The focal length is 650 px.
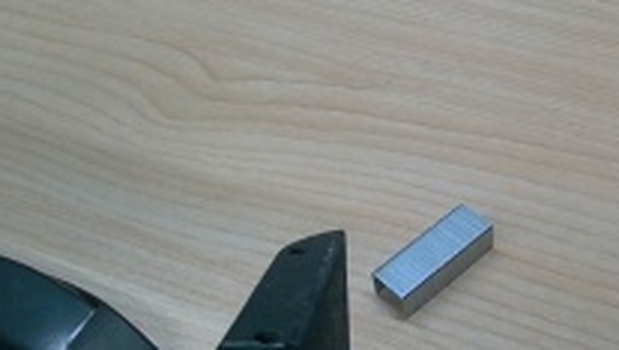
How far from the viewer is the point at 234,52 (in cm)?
28.1

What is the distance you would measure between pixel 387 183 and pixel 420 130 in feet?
0.089

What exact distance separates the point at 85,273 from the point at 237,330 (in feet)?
0.479

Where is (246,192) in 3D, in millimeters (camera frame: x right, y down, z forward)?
(-19, 6, 220)

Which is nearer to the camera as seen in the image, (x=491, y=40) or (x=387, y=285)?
(x=387, y=285)

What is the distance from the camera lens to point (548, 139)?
0.208m

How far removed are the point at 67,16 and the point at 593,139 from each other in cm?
24.1

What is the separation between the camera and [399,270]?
172 millimetres

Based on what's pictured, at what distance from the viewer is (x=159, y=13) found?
0.314m

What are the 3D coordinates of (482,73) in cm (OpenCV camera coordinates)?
(6.5, -3.8, 23.9)

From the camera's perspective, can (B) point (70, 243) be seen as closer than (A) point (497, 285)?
No

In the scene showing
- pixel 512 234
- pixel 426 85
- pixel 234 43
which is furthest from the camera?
pixel 234 43

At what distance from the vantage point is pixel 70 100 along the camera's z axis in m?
0.278

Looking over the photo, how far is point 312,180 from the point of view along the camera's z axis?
0.714 feet

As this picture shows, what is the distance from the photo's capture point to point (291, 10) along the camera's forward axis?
0.295 meters

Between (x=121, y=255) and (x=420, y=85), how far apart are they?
11.8 cm

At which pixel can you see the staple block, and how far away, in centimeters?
(432,258), 17.3 centimeters

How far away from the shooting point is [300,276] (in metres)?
0.090
